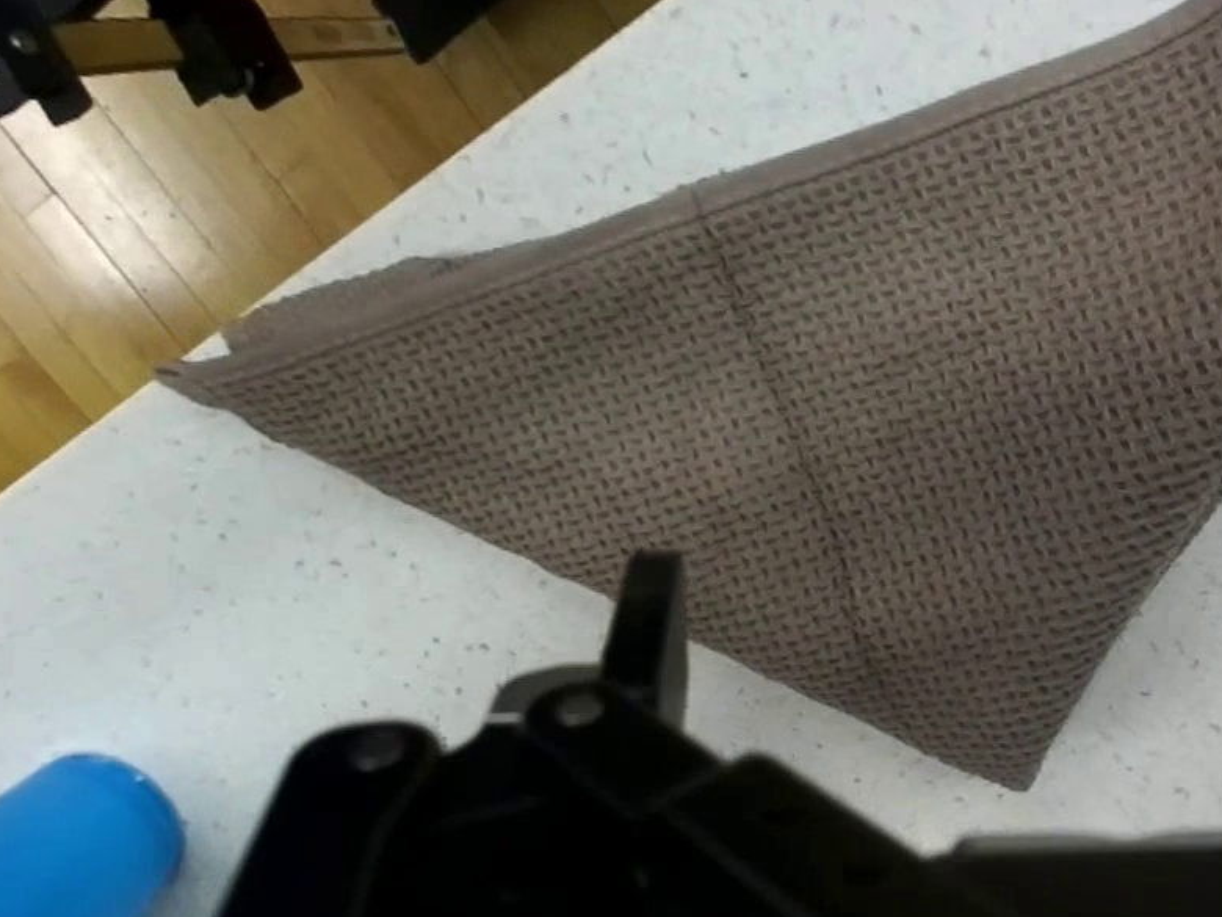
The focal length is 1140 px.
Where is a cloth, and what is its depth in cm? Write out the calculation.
Position in the image: (862, 378)
Opposite edges: (835, 139), (1059, 731)
Apparent size = sqrt((1059 - 835)^2 + (731 - 139)^2) = 633 px
Actual size ≈ 15.6 cm
Distance from the camera = focal length * actual size / apparent size = 1140 * 15.6 / 633 = 28.1 cm
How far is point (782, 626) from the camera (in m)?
0.29
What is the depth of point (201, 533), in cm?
35.5
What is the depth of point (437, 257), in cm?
30.7
